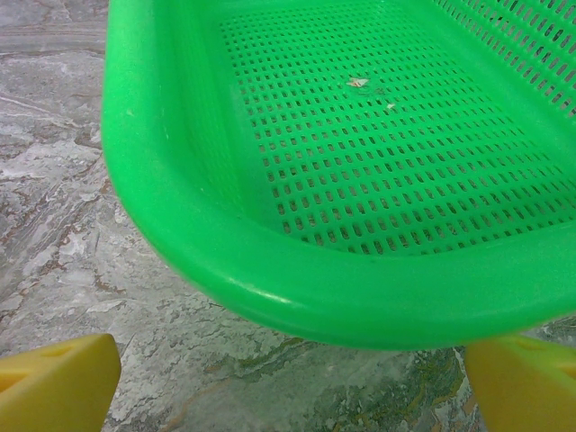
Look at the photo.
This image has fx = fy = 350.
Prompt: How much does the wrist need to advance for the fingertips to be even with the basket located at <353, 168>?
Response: 122 millimeters.

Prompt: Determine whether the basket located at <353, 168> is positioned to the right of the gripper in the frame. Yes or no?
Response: Yes.

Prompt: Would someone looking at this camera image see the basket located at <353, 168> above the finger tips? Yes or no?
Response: Yes.

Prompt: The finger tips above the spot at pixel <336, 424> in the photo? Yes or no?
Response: Yes.

